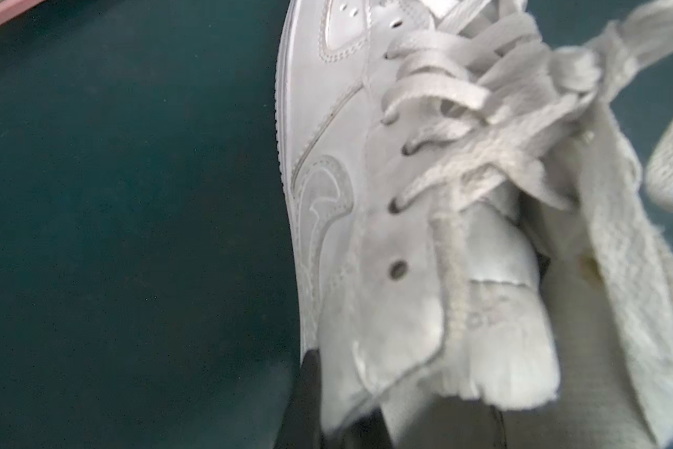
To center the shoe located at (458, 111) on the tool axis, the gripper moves 3 cm to the right and 6 cm up.
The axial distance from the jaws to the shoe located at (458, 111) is 2 cm.
